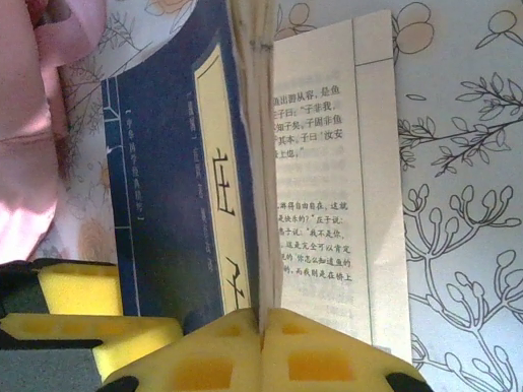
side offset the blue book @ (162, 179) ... Left: 4cm.
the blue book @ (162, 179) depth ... 15cm.
